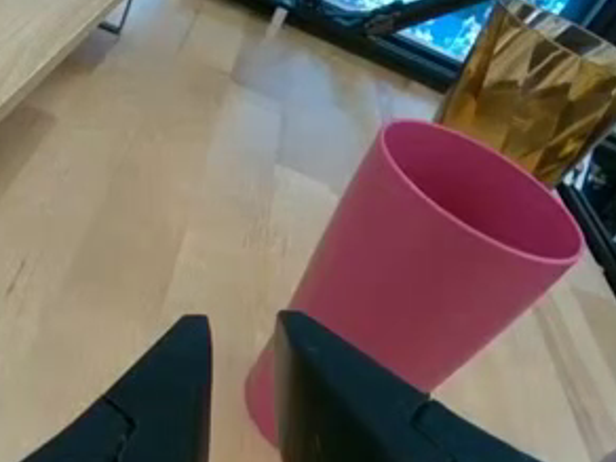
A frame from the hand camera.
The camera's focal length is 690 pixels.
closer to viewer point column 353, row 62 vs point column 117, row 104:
point column 117, row 104
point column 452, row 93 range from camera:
42.1 cm
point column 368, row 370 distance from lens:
8.6 cm
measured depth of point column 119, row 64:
50.1 cm
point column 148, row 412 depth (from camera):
6.9 cm
